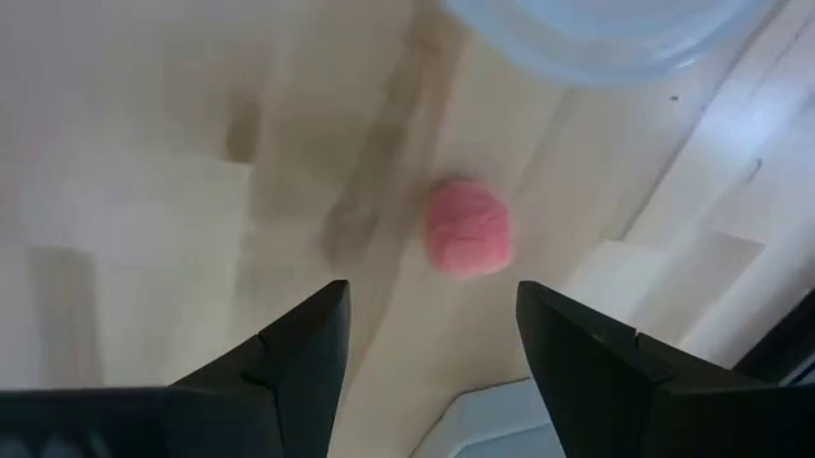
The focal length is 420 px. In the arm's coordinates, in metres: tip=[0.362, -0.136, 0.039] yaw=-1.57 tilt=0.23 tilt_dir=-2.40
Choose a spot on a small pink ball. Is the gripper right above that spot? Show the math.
Small pink ball: at (470, 228)
Spot straight below the gripper: (417, 219)
Gap right in the picture ≈ 0.015 m
Gap up in the picture ≈ 0.003 m
Picture right, in the arm's axes = (cos(yaw), sin(yaw)) = (cos(-1.57), sin(-1.57)) = (0.001, -1.000)
Picture up, in the arm's axes = (-sin(yaw), cos(yaw)) = (1.000, 0.001)
Move = gap right × picture right + gap up × picture up = 0.015 × (0.001, -1.000) + 0.003 × (1.000, 0.001) = (0.003, -0.015) m
New position = tip + move = (0.362, -0.136) + (0.003, -0.015) = (0.365, -0.151) m
Length of the move = √(0.003² + (-0.015)²) = 0.015 m
Lined up (within 0.02 m)? 0.015 < 0.02, so yes
